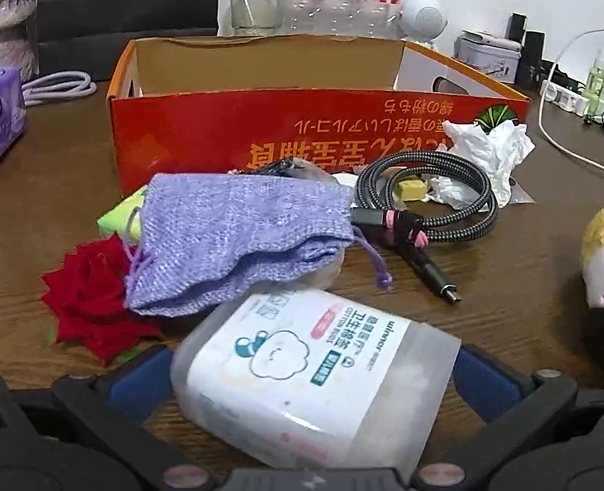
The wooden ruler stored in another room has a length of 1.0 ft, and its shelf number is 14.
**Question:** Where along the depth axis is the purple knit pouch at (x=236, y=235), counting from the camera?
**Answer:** 0.160 m.

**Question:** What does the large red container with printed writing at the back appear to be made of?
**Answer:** It appears to be made of cardboard.

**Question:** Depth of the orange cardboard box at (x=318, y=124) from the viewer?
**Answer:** 0.284 m.

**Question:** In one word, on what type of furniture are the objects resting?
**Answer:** Table

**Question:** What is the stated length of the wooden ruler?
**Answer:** 1.0 ft

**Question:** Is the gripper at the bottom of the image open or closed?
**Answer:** It is open.

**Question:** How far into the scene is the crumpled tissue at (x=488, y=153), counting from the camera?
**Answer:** 0.279 m.

